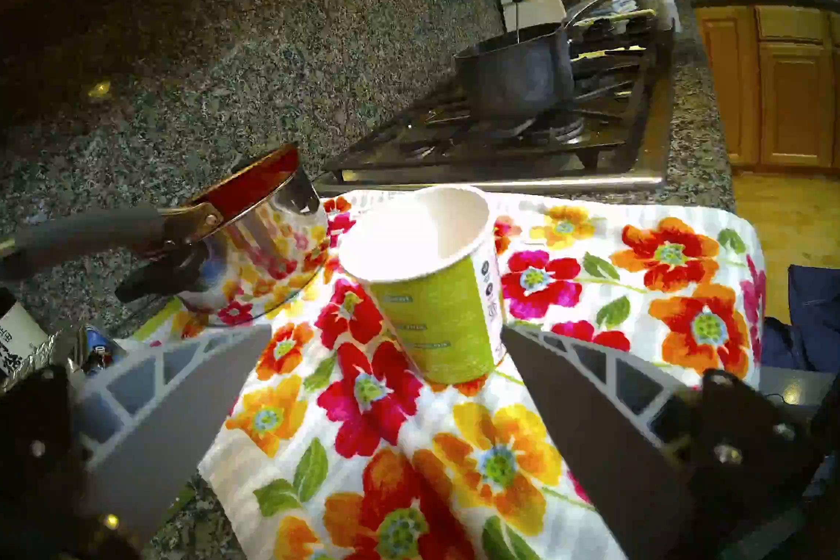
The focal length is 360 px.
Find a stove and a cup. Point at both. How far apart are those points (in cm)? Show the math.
Stove: at (602, 141), depth ≈ 33.3 cm
Cup: at (422, 250), depth ≈ 22.7 cm
Offset in the image plane ≈ 21.5 cm
Depth offset = 33.3 − 22.7 = 10.6 cm
Distance = √(offset in the image plane² + depth offset²) = √(21.5² + 10.6²) = 24.0 cm
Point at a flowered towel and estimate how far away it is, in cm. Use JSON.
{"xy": [360, 475], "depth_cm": 17.9}
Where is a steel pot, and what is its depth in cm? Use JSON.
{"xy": [517, 73], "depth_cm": 40.1}
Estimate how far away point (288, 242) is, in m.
0.340
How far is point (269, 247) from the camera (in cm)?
32.6
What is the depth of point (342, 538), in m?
0.154
